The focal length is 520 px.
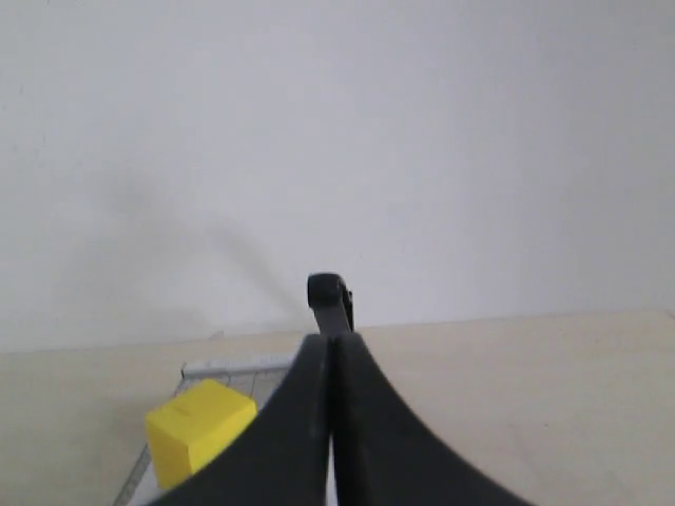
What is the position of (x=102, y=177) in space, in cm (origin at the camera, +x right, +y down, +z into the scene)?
(-29.3, -5.9, 67.1)

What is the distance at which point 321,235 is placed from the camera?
67.4 centimetres

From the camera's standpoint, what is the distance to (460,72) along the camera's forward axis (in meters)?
0.601

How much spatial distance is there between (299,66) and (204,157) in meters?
0.163

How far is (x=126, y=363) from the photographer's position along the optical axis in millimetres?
690

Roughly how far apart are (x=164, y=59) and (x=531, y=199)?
1.550 feet

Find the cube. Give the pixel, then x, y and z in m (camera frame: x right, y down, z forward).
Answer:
[201,430], at (-0.093, 0.148, 0.375)

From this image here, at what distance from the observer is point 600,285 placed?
2.189 feet

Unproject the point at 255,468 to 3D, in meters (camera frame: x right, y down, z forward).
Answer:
(-0.010, 0.031, 0.067)

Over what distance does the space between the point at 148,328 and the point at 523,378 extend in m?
0.492

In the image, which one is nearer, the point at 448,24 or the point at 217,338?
the point at 448,24

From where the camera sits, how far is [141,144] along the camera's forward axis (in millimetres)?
655

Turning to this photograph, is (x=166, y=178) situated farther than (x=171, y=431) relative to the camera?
Yes

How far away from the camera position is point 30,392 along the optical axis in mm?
644

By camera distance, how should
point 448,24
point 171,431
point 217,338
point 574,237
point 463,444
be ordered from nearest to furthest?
point 171,431 < point 463,444 < point 448,24 < point 574,237 < point 217,338

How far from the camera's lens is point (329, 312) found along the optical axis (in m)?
0.285

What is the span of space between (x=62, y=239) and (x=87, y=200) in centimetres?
6.8

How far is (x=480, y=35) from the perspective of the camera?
58.7 cm
